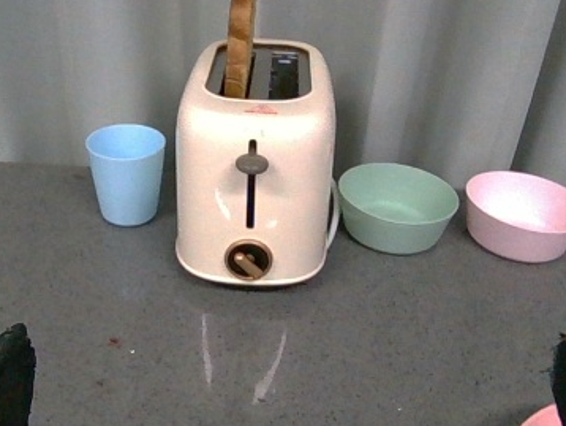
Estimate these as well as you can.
jaw tips to the toaster at (255, 167) forward along the gripper's axis: 33 cm
